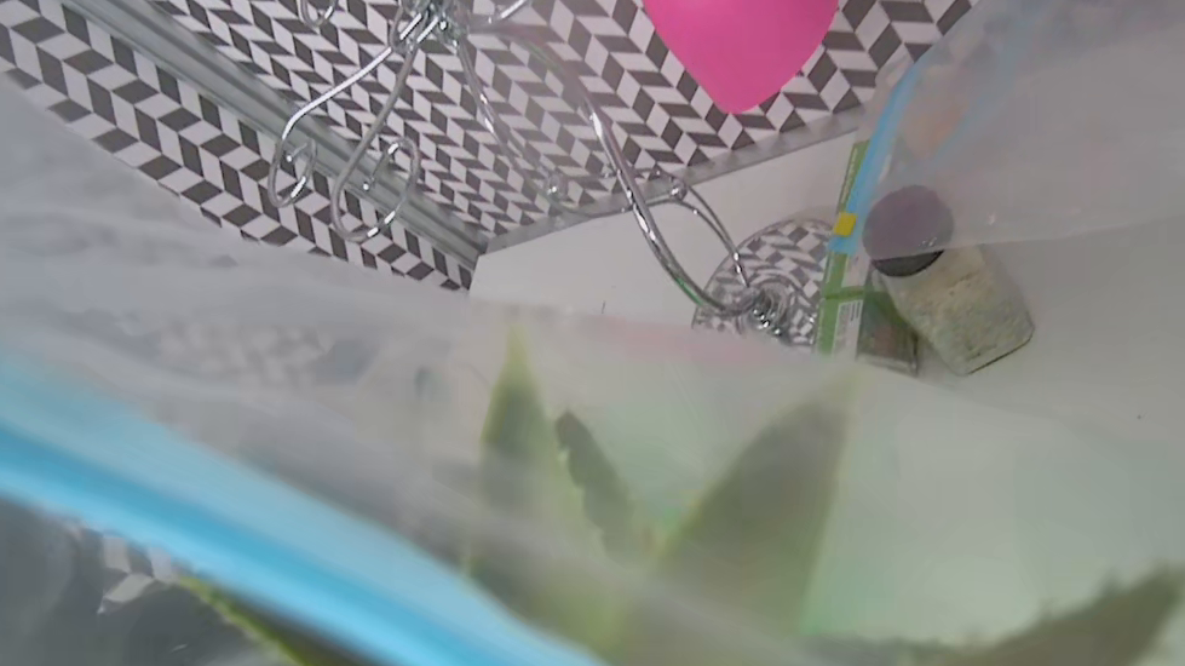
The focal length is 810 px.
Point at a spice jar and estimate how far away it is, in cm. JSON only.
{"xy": [958, 298], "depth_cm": 44.1}
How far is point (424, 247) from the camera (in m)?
0.935
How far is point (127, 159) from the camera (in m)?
0.752
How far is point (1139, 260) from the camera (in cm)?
42.2
